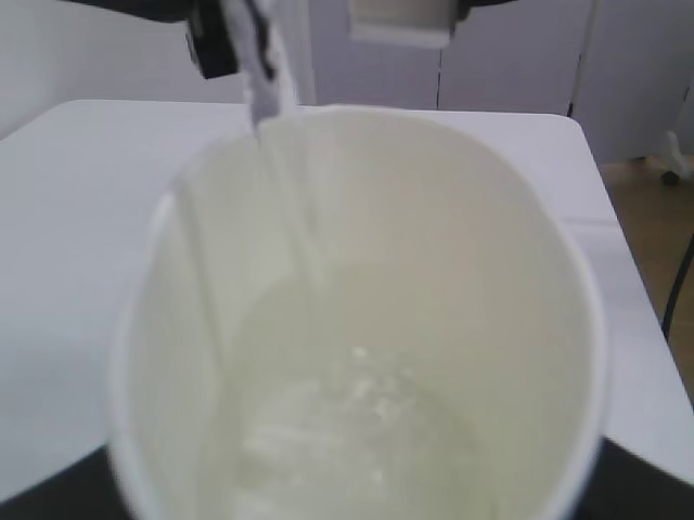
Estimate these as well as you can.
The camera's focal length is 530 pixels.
Seen from the camera, the spot at pixel [16, 325] lies at a depth of 33.5cm.
Of the spot at pixel [21, 332] and the spot at pixel [503, 75], nearest the camera position is the spot at pixel [21, 332].
The distance from the spot at pixel [630, 93] to the spot at pixel [53, 348] is 179.8cm.
Of the spot at pixel [496, 99] and the spot at pixel [648, 418], nearest the camera position is the spot at pixel [648, 418].
In this image, the depth of the spot at pixel [630, 93] is roughly 167.5cm.
Looking through the camera, the spot at pixel [53, 348] is about 31.9cm away.
